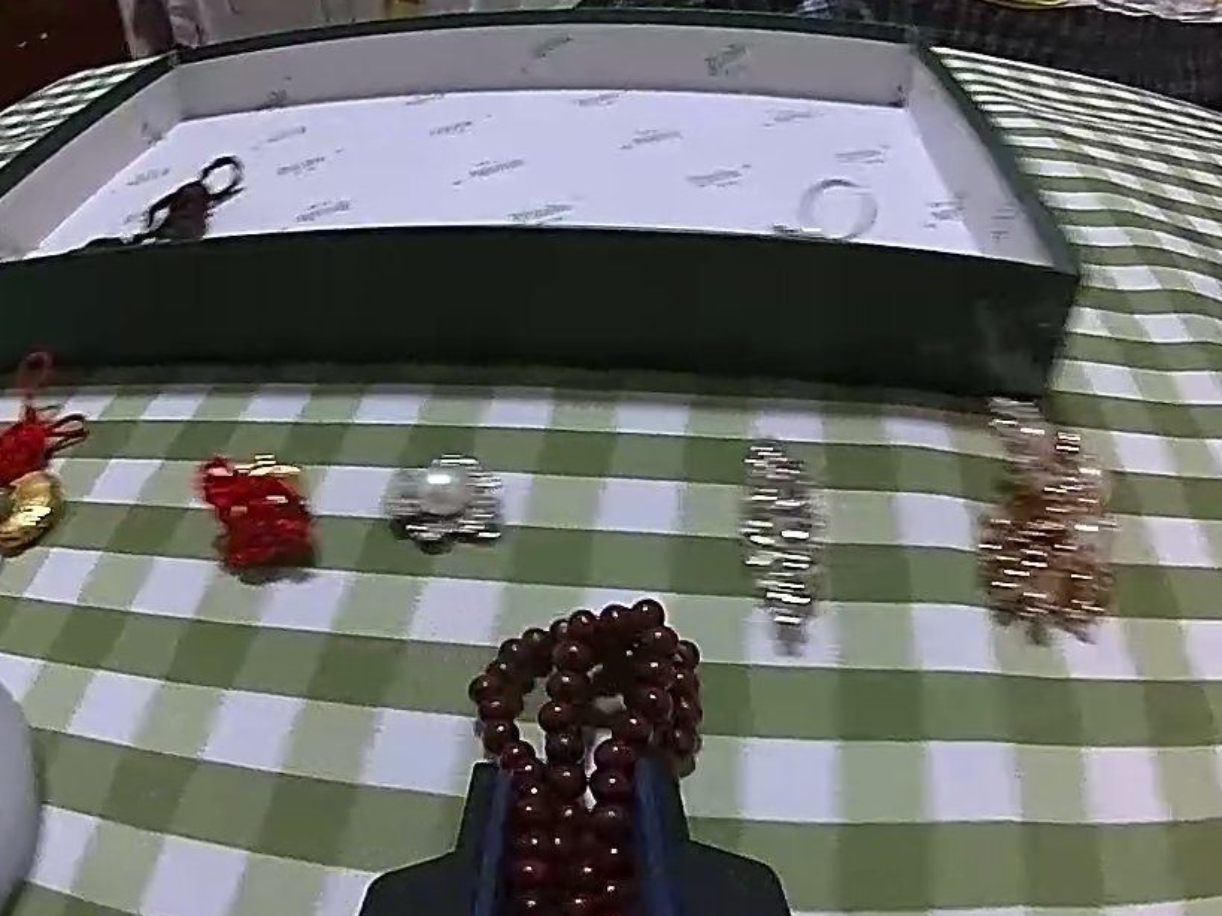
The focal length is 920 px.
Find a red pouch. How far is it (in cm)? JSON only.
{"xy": [260, 513], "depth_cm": 15.9}
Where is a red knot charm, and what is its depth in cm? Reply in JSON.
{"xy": [0, 478], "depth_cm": 17.8}
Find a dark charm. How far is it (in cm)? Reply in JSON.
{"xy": [182, 208], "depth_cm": 26.3}
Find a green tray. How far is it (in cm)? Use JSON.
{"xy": [473, 297], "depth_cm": 19.2}
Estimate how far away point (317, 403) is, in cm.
20.1
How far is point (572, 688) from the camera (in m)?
0.139
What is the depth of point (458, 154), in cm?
29.4
